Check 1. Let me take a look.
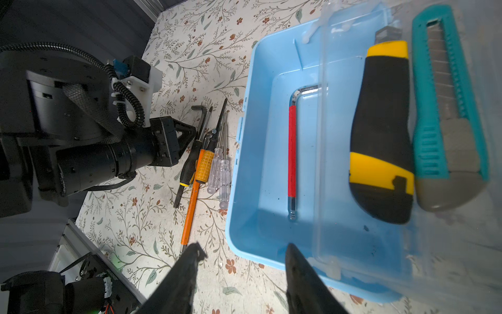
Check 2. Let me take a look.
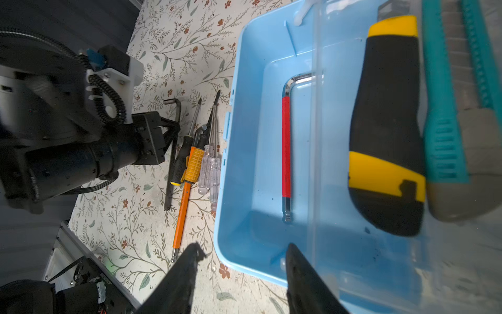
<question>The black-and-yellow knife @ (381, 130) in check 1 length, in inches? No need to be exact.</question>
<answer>6 inches</answer>
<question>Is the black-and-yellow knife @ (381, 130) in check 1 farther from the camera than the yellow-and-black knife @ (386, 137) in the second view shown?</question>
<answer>yes</answer>
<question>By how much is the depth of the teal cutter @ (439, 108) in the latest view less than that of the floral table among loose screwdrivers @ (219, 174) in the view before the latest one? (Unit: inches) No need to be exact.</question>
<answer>8 inches</answer>
